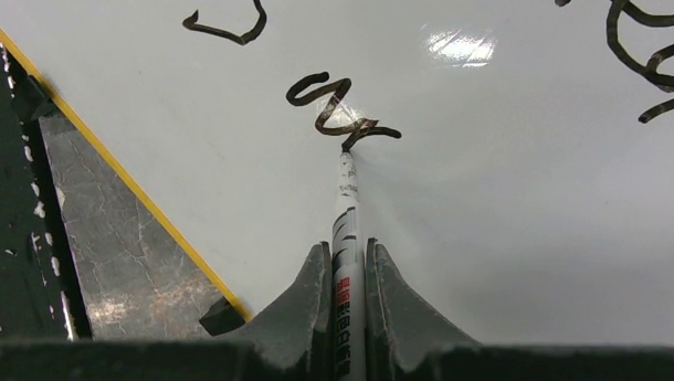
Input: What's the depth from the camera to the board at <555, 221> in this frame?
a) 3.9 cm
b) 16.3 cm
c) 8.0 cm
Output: b) 16.3 cm
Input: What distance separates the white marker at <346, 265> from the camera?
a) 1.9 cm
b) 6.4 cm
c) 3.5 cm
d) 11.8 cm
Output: d) 11.8 cm
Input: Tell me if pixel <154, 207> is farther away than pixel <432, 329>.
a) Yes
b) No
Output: a) Yes
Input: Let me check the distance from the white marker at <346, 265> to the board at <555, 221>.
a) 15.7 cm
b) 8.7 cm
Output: b) 8.7 cm
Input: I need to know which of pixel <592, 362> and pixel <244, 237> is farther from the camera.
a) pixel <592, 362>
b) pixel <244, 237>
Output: b) pixel <244, 237>
